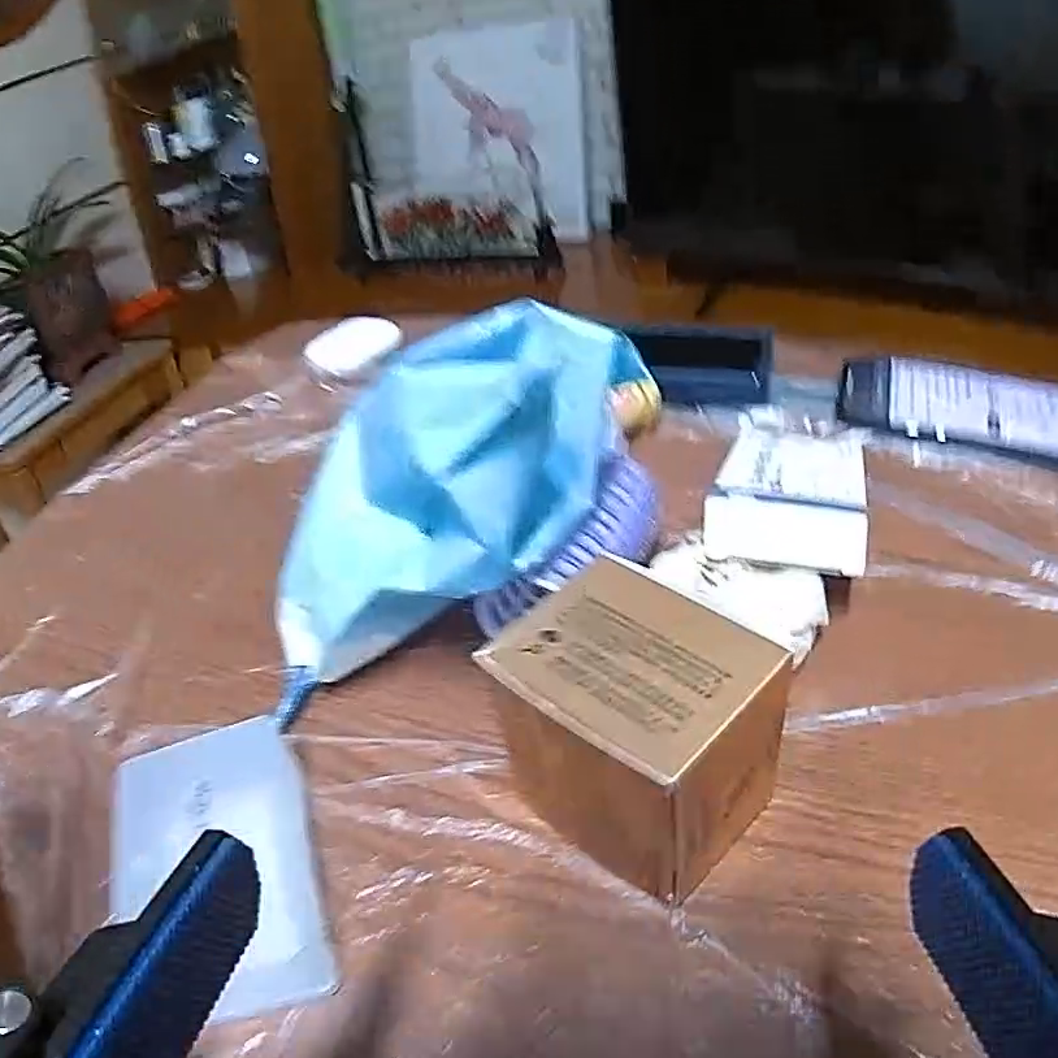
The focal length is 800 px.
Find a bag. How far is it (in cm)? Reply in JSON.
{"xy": [452, 475], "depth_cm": 19.0}
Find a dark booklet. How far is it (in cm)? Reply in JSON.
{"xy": [988, 411], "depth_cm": 33.8}
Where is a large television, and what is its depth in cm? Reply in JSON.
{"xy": [994, 87], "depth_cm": 85.7}
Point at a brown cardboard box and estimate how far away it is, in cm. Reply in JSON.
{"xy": [650, 728], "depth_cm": 16.4}
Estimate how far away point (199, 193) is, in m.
1.60
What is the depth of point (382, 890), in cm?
20.3
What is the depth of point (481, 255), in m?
1.41
